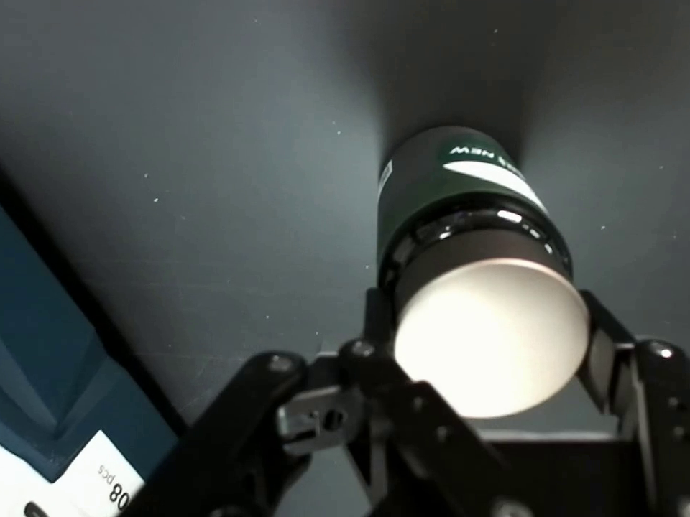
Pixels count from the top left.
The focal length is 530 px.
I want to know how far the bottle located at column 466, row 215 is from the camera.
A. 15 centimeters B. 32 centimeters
A.
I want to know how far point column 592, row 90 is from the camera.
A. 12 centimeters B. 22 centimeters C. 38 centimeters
B.
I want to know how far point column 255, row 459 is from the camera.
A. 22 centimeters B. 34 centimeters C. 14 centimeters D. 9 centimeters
D.
